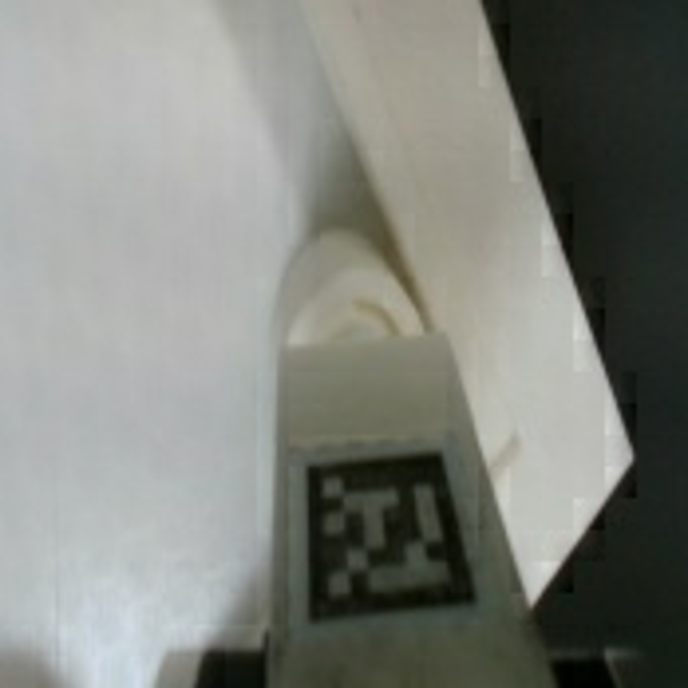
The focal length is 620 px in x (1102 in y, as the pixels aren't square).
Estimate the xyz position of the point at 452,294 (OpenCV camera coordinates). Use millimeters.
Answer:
(22, -6, 128)

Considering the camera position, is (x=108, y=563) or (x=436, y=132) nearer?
(x=436, y=132)

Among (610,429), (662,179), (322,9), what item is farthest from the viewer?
(662,179)

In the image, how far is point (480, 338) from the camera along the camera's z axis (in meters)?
0.131

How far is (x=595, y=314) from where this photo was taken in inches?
6.51

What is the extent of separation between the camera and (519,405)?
0.135 meters

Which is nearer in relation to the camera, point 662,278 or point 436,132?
point 436,132

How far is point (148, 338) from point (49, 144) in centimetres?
3.1

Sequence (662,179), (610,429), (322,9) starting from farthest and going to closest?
1. (662,179)
2. (610,429)
3. (322,9)

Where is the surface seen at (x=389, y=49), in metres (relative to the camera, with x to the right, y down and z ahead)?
(0.009, -0.031, 0.119)

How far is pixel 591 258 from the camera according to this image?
6.40 inches

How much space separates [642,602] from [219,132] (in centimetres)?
14.0

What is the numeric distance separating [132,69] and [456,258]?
7.3cm

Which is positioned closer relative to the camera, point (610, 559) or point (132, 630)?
point (132, 630)

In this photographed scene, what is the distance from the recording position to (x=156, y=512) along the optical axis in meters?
0.153

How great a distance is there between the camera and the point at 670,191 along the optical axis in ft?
0.535

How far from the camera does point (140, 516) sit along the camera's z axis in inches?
6.01

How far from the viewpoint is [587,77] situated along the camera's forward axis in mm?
155

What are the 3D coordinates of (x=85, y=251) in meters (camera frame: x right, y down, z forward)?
(-0.058, -0.012, 0.142)

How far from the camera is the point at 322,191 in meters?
0.147

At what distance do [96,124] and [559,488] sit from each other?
0.112m

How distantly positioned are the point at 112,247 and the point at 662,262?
139mm
